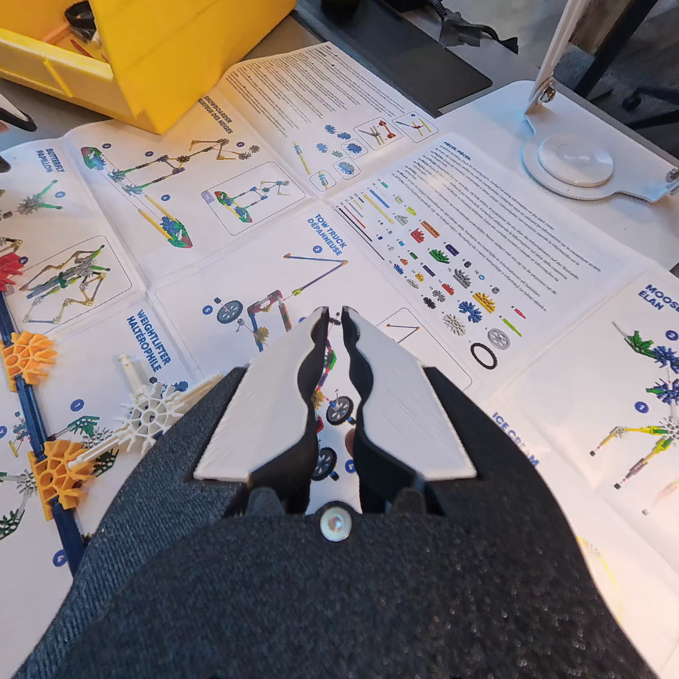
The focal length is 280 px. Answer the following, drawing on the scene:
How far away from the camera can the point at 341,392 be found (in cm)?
17.3

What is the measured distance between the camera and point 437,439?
7.2cm

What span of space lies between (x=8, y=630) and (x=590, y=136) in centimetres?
51.3

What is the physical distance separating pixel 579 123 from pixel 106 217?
1.385ft

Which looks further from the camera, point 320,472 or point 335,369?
point 335,369

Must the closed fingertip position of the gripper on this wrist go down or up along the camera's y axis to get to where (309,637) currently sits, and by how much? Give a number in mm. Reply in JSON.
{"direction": "down", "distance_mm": 56}

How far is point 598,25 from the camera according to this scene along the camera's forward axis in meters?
1.53

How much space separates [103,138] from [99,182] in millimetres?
52

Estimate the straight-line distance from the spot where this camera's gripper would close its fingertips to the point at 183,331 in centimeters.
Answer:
10.6

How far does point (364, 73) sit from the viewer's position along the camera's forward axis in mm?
295

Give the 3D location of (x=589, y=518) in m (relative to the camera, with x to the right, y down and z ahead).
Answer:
(0.130, 0.093, 0.149)

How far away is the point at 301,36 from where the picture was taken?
0.32 metres

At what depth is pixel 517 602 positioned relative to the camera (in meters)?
0.04

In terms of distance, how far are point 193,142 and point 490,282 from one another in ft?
0.89

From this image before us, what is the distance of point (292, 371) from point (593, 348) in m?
0.20

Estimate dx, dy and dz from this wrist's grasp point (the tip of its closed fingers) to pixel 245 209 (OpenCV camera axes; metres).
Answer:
(-0.073, -0.087, 0.070)

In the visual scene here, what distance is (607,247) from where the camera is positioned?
20.6 cm

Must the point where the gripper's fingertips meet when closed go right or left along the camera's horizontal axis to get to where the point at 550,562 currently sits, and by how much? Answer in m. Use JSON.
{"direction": "right", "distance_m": 0.037}

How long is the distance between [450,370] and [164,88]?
313 millimetres

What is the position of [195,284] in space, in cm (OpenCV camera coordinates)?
(-10.0, -3.8, 19.7)

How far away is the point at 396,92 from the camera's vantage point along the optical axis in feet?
0.93

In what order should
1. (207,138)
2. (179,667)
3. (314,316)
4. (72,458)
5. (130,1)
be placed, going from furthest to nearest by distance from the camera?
(207,138) > (130,1) > (72,458) > (314,316) > (179,667)

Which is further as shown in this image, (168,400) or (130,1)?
(130,1)

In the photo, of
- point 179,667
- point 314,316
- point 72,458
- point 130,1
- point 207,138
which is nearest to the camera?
point 179,667

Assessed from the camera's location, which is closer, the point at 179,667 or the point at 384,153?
the point at 179,667

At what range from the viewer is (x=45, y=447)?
0.15 m

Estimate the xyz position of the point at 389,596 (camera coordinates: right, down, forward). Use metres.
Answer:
(0.008, 0.039, 0.043)
